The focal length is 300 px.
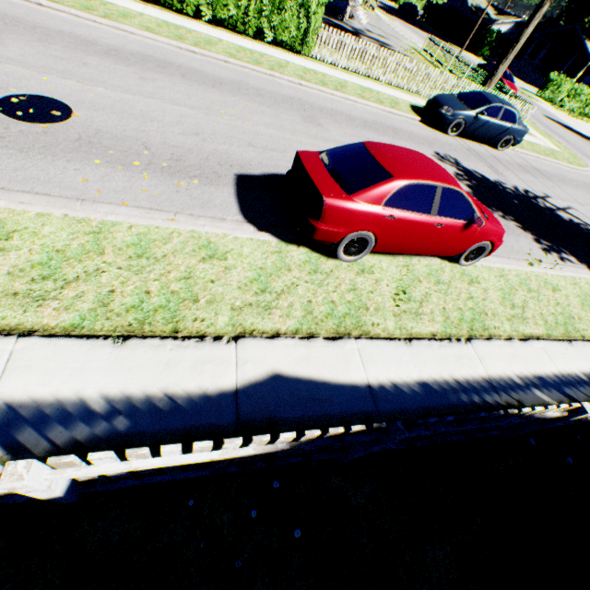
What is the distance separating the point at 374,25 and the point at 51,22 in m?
32.4

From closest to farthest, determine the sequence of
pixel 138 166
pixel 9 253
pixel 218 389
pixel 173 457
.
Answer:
pixel 173 457, pixel 218 389, pixel 9 253, pixel 138 166

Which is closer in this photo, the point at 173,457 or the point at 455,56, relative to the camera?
the point at 173,457

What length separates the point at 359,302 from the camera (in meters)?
4.88

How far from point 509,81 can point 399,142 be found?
72.4 feet

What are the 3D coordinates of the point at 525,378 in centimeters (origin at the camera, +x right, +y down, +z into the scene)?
(388, 141, 497)

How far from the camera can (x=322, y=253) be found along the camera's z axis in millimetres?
5355

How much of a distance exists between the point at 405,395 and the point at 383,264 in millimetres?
2590

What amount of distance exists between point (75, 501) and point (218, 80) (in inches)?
419

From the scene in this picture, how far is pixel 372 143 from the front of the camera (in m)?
5.34

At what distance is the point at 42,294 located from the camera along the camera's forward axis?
3.42 metres

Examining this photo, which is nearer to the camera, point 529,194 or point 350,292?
point 350,292

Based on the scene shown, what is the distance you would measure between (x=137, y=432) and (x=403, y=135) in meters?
12.5

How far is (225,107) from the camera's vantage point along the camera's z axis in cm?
806

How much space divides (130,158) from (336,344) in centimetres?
512

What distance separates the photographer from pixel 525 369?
5117mm

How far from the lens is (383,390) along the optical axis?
13.1ft

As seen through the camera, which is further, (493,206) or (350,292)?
(493,206)

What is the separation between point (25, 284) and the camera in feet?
11.2

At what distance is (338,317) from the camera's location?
14.9ft

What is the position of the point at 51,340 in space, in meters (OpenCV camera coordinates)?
(-2.61, 0.49, 3.15)

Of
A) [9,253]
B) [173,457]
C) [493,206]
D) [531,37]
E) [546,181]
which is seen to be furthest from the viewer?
[531,37]

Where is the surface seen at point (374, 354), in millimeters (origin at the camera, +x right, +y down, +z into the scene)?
(1171, 873, 4332)
